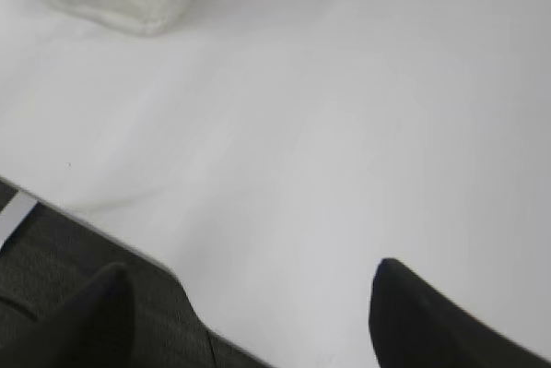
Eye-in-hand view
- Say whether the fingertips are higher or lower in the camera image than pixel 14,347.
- higher
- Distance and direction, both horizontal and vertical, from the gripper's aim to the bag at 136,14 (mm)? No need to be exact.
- 107 mm to the left, then 58 mm up
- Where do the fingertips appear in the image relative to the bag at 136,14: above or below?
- below
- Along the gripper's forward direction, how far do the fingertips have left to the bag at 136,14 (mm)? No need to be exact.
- 385 mm
